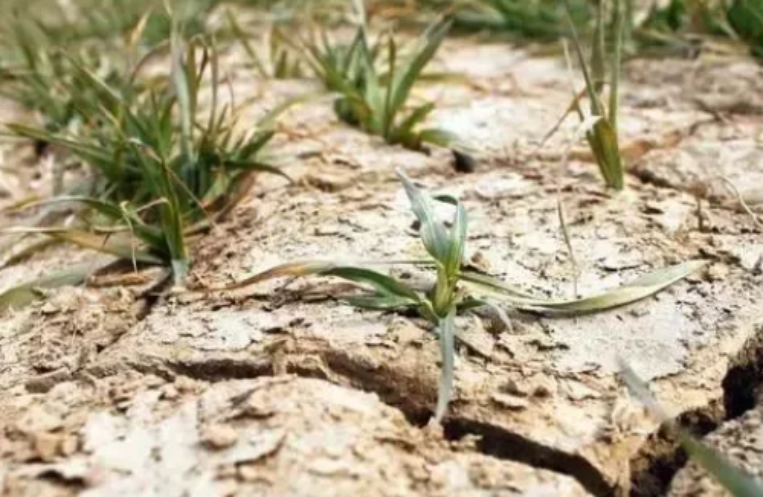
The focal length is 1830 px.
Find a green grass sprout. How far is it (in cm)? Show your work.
Position in the image: (458, 282)
Edges: (225, 287), (696, 269)
Size in the image = sqrt((696 - 225)**2 + (287 - 269)**2) = 471 px
Physical size ~ 19.0 cm
Distance = focal length * physical size / size in the image = 1830 * 19.0 / 471 = 73.8 cm
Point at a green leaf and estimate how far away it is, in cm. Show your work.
Position in the image: (592, 301)
Edges: (467, 285), (702, 264)
Size in the image = sqrt((702 - 467)**2 + (285 - 264)**2) = 236 px
Physical size ~ 9.5 cm
Distance = focal length * physical size / size in the image = 1830 * 9.5 / 236 = 73.7 cm
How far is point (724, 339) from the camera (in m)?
0.719
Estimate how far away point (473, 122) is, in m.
0.950
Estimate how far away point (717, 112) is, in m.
0.949
